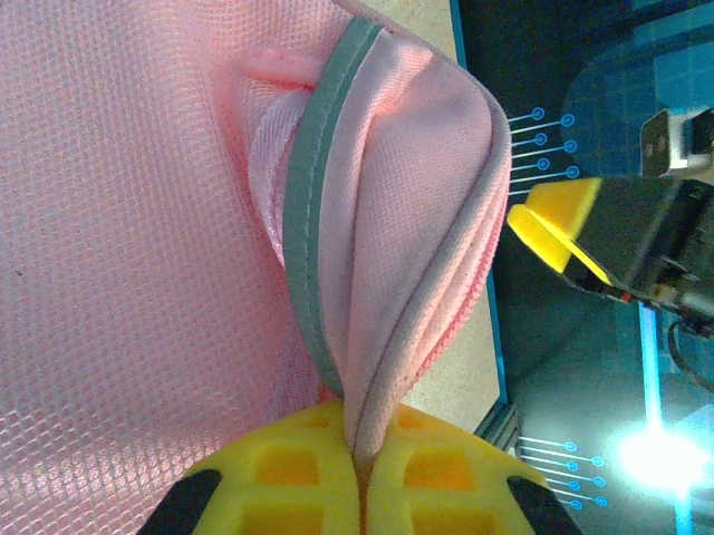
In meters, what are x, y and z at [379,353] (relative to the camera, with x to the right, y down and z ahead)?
(0.004, 0.015, 0.074)

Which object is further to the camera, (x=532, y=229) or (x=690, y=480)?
(x=690, y=480)

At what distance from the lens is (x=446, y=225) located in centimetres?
8.8

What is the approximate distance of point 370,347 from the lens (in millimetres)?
75

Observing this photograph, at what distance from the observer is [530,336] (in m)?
0.708

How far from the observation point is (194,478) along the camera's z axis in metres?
0.062

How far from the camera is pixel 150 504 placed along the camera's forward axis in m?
0.119

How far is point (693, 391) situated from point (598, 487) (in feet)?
0.735

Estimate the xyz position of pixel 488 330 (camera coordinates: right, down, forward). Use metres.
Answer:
(0.205, 0.100, 0.680)

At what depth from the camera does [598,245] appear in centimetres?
22.3

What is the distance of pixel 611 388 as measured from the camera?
0.654 metres

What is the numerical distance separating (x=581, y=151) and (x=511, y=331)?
0.301m

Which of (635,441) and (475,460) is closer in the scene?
(475,460)

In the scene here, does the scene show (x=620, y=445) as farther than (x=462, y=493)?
Yes

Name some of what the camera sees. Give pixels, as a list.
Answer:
- student bag (134, 222)

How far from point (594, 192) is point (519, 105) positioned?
488mm

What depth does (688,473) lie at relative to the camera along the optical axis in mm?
617

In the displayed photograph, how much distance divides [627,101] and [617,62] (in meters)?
0.053
